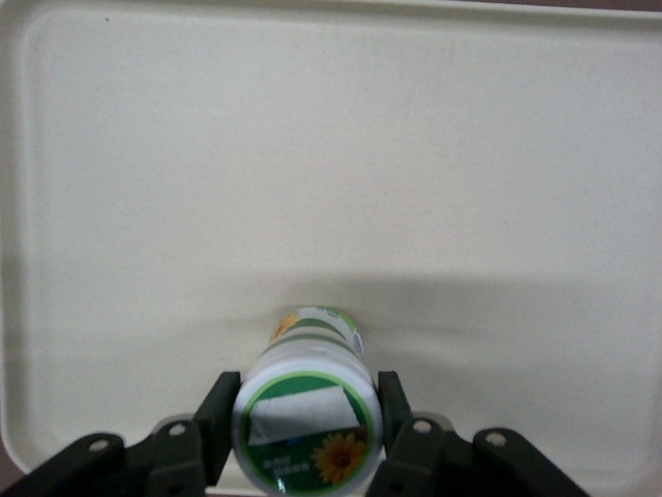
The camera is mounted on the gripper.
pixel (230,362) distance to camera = 22.6 centimeters
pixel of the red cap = not visible
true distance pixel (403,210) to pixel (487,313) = 7.5 centimeters
